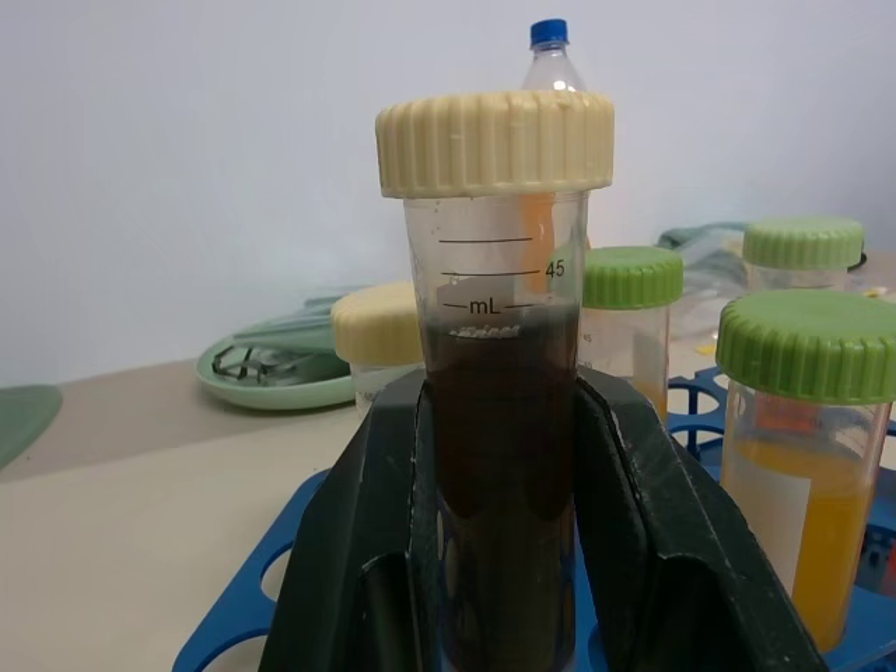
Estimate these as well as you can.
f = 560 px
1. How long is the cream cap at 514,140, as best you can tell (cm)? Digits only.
3.2
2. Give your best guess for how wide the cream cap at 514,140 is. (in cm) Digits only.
1.2
